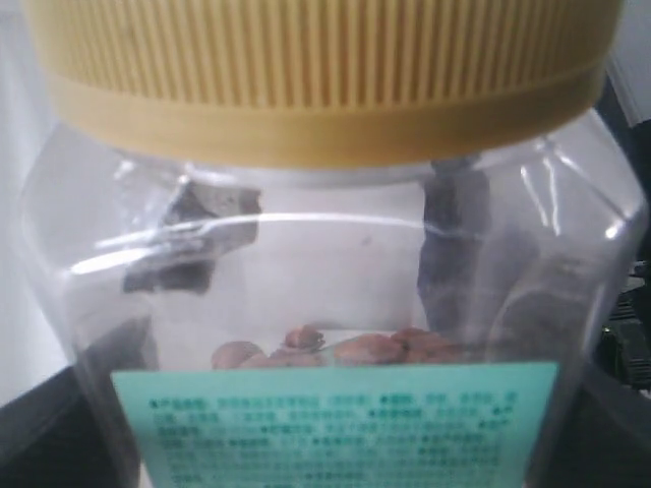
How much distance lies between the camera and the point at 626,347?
266.3 centimetres

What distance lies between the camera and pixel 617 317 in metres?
2.69

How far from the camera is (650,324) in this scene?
264.9 centimetres

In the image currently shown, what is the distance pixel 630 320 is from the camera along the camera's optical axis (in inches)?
105.28

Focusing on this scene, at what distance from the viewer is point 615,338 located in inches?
107.08

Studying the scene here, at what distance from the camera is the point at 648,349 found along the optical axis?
265.4cm

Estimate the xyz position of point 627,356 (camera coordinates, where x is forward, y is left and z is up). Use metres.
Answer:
(2.660, -1.592, -0.711)

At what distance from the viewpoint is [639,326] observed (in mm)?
2665

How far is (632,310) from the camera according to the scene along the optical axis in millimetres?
2678

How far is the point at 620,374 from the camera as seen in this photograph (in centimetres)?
269.1
